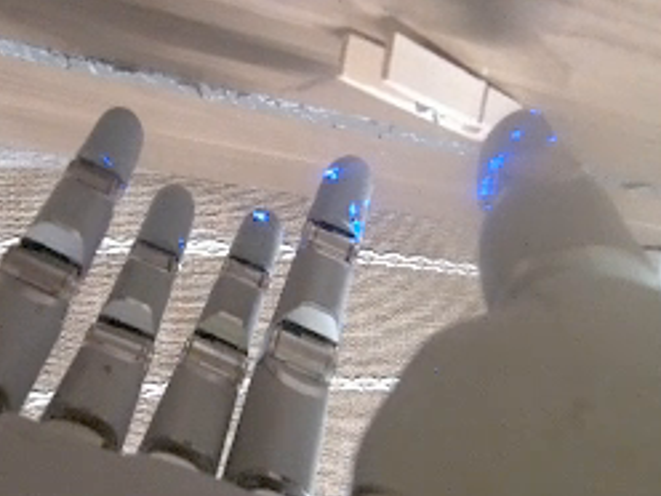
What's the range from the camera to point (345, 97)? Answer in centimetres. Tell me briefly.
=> The camera is 20.2 cm from point (345, 97).
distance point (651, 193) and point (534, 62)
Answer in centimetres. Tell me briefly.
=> About 20.3 cm apart.
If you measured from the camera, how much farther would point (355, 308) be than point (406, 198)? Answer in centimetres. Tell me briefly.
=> 9.2 cm farther.
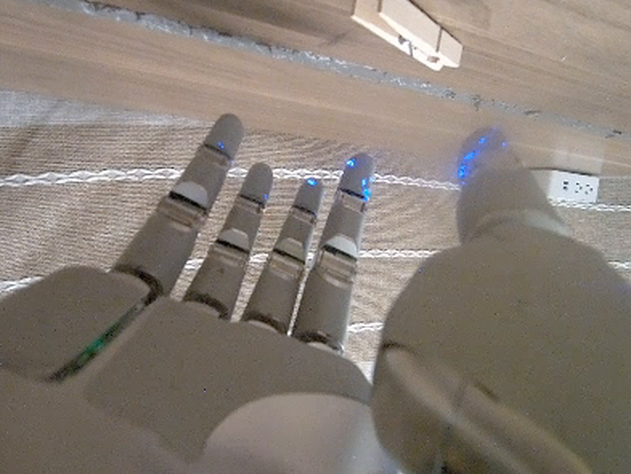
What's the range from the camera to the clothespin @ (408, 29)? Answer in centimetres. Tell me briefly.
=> The camera is 14.7 cm from the clothespin @ (408, 29).
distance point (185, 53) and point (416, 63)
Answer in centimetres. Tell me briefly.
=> About 14.0 cm apart.
